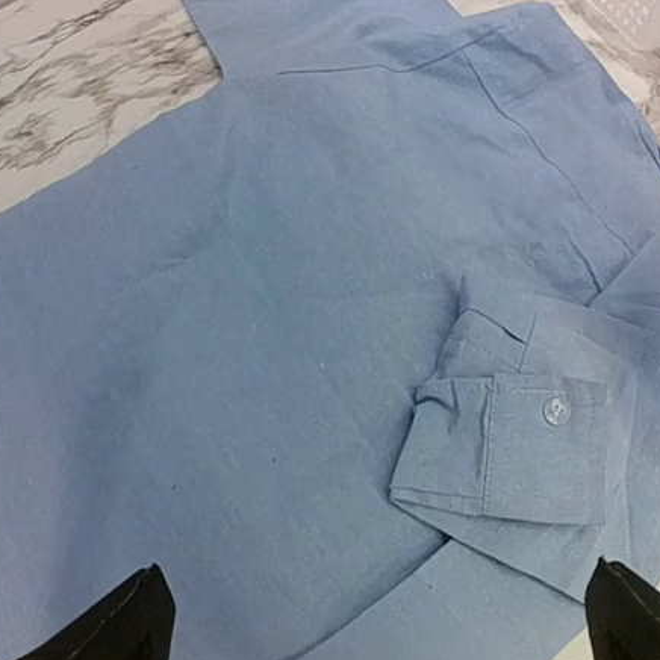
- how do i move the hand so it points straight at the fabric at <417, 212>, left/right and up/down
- Right: 0.9 in, up: 1.4 in
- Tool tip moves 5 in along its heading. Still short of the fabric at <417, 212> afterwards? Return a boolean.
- True
